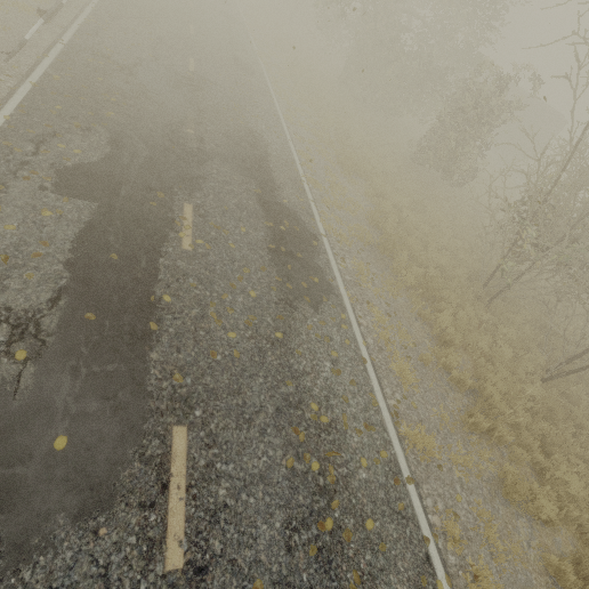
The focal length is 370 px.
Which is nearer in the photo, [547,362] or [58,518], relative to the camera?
[58,518]

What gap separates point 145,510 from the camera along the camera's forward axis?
3.94 m

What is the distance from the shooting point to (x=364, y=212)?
1259 centimetres

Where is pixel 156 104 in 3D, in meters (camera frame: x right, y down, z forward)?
(-3.89, -5.40, 10.57)

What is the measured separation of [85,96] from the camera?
30.4 ft

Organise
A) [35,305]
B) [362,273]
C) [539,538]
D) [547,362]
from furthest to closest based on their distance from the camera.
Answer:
1. [547,362]
2. [362,273]
3. [539,538]
4. [35,305]

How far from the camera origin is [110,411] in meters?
4.48

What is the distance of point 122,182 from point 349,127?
14.3 m

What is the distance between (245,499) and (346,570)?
151 cm

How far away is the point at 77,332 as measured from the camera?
4.98 m

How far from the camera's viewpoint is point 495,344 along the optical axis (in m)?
10.5

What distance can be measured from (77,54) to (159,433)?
11.5m

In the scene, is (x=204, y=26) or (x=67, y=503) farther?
(x=204, y=26)

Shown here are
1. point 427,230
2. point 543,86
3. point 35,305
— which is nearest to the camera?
point 35,305

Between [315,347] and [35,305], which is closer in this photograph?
[35,305]

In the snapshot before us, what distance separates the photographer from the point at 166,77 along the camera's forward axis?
480 inches

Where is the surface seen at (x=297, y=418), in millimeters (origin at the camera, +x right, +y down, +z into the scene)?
(50, 1896, 5561)

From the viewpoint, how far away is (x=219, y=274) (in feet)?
22.8

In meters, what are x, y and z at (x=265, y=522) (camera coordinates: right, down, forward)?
(-0.35, 2.74, 4.37)

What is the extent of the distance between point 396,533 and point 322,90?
72.8ft

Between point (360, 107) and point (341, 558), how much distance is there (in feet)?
76.8

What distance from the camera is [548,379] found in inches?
403
